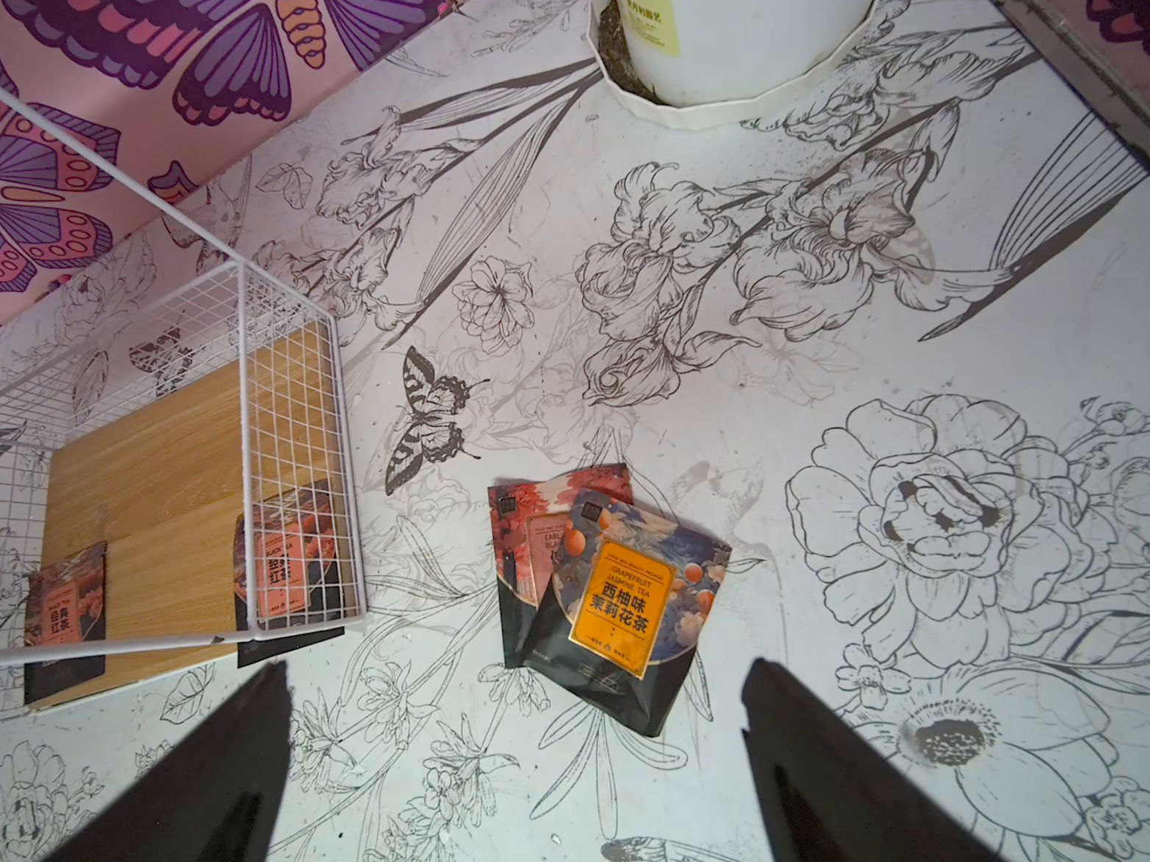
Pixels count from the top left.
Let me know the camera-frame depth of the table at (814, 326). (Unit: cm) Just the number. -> 24.8
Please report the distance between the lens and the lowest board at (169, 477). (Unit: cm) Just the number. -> 36.9
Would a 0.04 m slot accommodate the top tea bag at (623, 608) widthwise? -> no
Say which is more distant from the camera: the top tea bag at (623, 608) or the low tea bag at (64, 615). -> low tea bag
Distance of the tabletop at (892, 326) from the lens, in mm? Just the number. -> 237
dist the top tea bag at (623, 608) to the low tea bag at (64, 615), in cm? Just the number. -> 40.7
